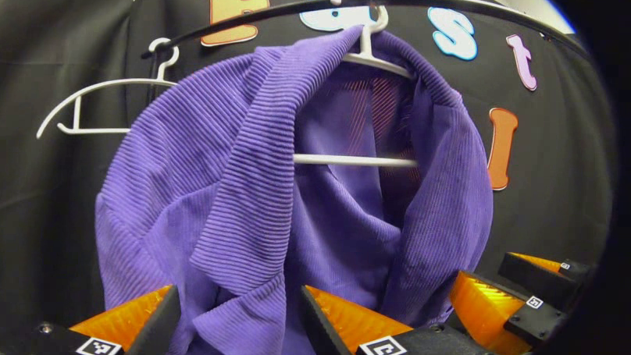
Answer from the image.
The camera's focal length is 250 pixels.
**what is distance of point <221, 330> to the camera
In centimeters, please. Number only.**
13.7

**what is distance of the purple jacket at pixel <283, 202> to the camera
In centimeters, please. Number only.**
14.7

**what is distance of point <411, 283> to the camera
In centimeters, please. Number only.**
21.6

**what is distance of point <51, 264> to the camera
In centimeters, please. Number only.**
32.4

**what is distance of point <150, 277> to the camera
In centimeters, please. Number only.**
11.5

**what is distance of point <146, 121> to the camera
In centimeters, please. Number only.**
13.7

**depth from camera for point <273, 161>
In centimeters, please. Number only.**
14.1

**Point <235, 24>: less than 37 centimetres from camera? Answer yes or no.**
yes

